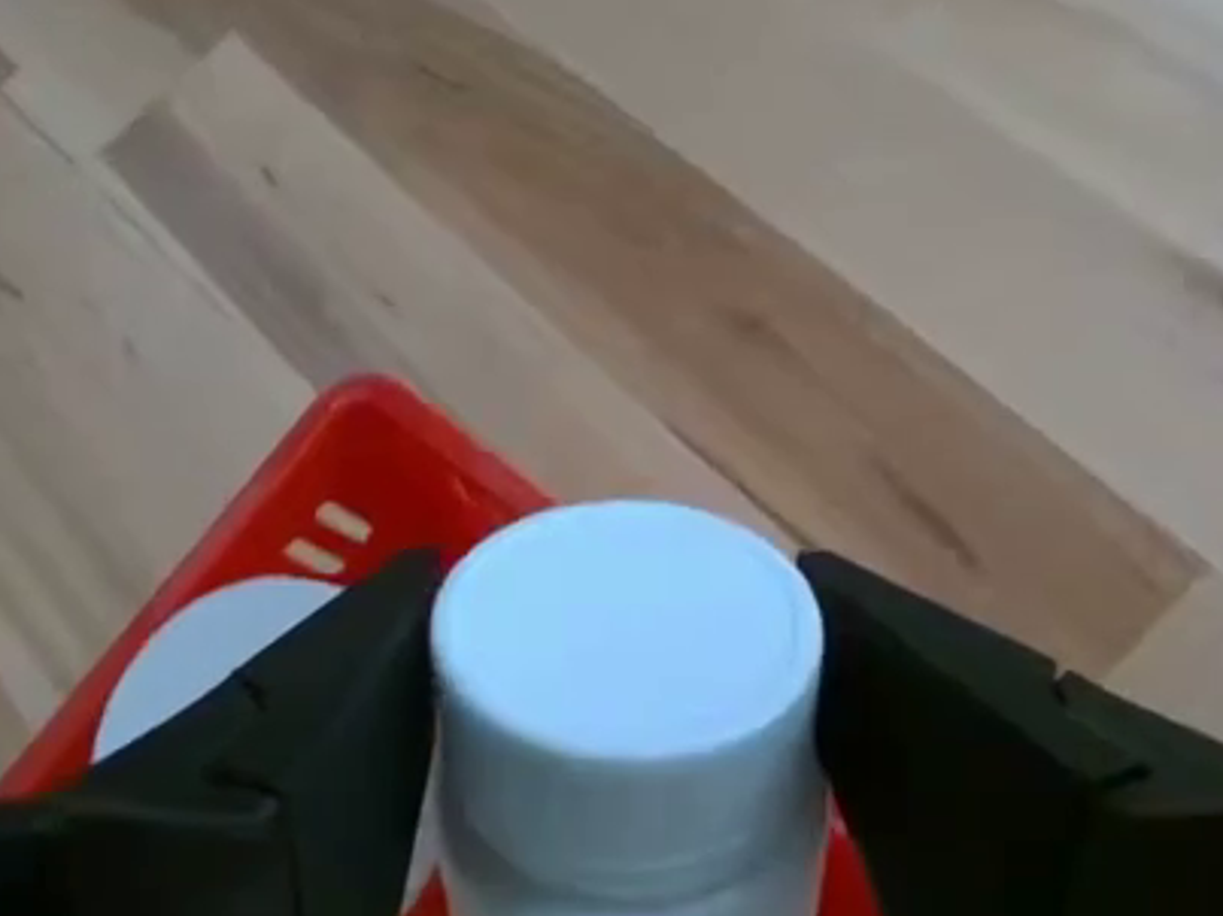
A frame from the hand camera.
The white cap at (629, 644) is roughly 30 mm across.
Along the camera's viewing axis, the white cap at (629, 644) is 85 mm out.
